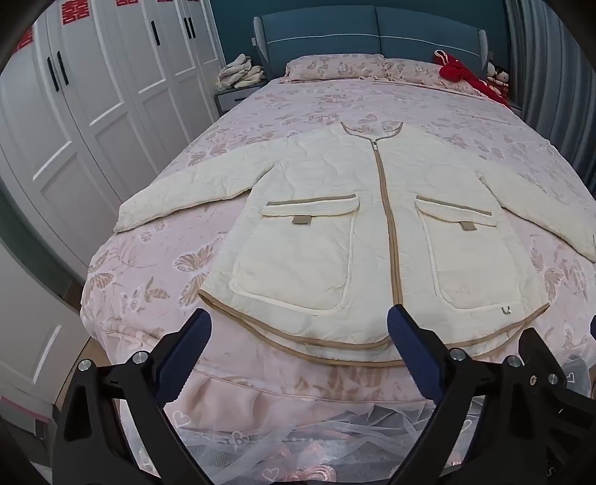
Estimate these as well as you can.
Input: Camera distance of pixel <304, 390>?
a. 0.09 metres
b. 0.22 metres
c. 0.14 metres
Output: b
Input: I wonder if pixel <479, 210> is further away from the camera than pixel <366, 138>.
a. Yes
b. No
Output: b
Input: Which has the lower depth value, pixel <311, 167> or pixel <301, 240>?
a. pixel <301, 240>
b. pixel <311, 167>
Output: a
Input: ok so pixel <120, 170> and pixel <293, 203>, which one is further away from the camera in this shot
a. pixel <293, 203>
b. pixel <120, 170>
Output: b
